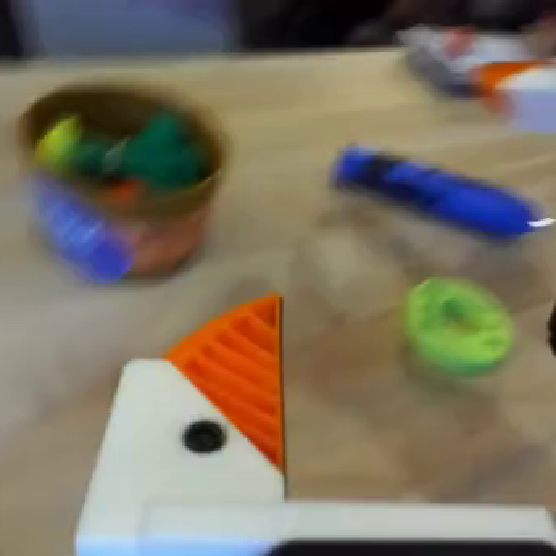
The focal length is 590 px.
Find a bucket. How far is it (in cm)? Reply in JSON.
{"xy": [115, 240], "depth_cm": 39.8}
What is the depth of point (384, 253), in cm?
54.2
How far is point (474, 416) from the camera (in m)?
0.445
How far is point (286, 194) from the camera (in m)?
0.565
